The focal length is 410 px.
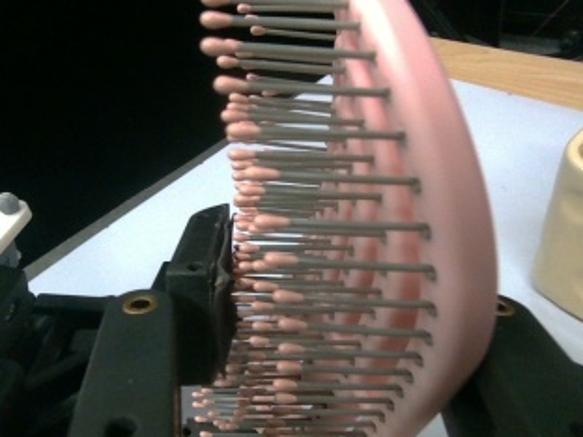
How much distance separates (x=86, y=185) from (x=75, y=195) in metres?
0.04

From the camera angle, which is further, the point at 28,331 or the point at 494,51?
the point at 494,51

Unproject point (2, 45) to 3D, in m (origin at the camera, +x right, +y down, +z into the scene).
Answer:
(-0.626, -0.377, 0.818)

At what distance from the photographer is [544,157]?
33.8 centimetres

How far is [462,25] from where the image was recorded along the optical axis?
1.41 metres

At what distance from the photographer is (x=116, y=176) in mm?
1126

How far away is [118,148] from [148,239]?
2.637 feet

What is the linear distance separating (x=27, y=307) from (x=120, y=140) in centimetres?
104.0

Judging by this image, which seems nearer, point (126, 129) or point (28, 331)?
point (28, 331)

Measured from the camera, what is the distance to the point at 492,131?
1.226 ft

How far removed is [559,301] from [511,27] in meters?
1.53

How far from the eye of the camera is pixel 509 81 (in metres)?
0.44

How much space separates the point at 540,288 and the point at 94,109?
104.2 centimetres

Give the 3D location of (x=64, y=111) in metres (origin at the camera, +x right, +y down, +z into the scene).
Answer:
(-0.564, -0.268, 0.955)

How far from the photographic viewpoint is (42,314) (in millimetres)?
151

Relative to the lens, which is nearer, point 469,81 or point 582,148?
point 582,148

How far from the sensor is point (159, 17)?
0.98 meters

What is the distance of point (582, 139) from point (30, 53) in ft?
3.39

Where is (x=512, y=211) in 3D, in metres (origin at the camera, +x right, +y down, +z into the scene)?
(0.160, -0.005, 0.312)

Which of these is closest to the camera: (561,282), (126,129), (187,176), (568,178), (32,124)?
(568,178)

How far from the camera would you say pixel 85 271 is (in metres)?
0.39

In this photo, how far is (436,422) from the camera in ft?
0.76

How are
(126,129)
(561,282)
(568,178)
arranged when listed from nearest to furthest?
(568,178) → (561,282) → (126,129)
